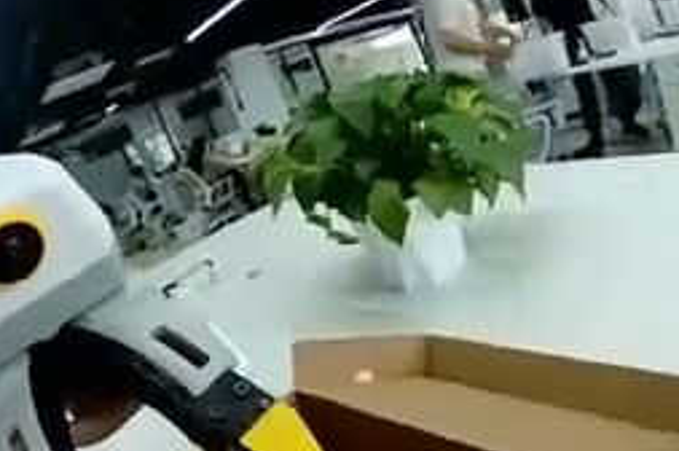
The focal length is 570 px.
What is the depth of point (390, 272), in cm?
78.9
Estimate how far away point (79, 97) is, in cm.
547.7
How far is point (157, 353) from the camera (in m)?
0.193
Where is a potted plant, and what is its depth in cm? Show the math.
Pixel: (387, 159)
Edges: (315, 96), (474, 211)
Apparent size = √((474 − 315)² + (211 − 96)²) = 196 px
Actual size ≈ 24.9 cm
Distance from the camera = focal length × actual size / apparent size = 570 × 24.9 / 196 = 72.4 cm
